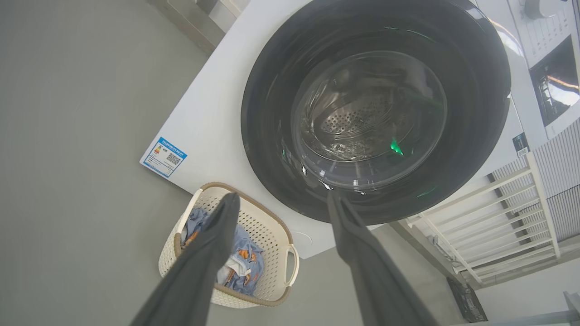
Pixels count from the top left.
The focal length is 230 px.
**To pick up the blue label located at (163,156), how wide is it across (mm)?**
66 mm.

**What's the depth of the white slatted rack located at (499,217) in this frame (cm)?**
154.1 cm.

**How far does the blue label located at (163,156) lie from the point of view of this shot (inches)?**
20.0 in.

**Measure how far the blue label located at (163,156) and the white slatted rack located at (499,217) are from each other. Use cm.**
209.9 cm.

